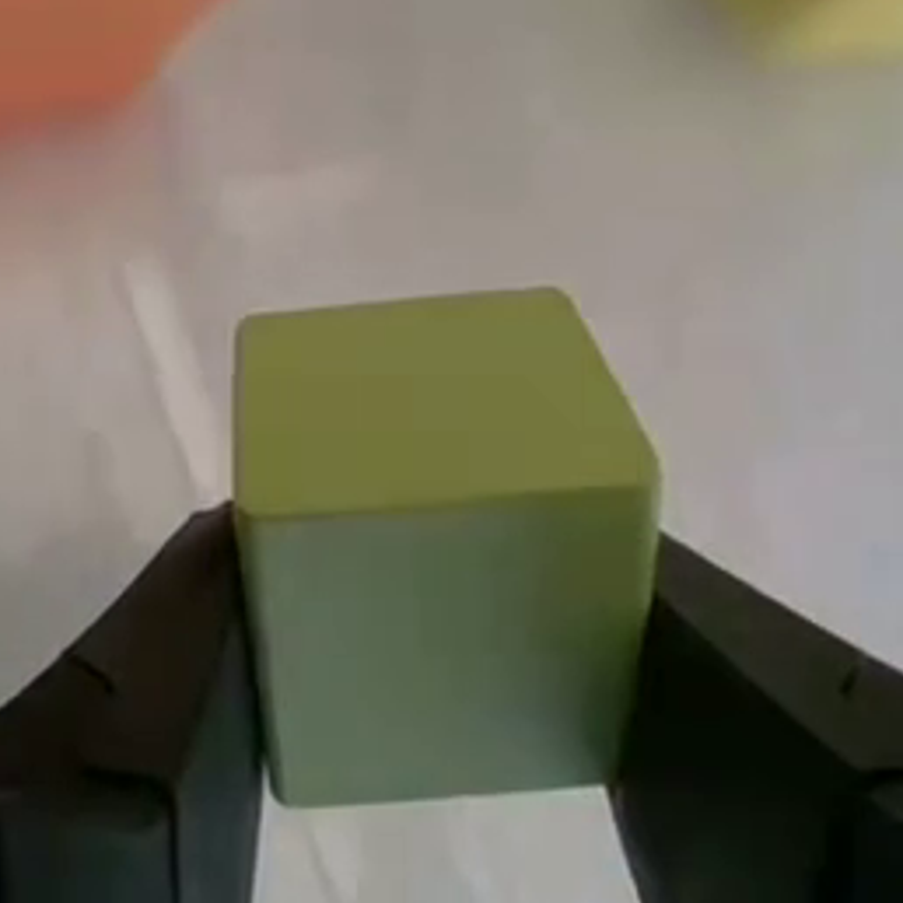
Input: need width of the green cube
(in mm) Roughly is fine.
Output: 29 millimetres.
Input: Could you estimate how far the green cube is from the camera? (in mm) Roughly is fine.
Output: 84 millimetres.
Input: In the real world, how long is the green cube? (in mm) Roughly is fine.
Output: 43 millimetres.
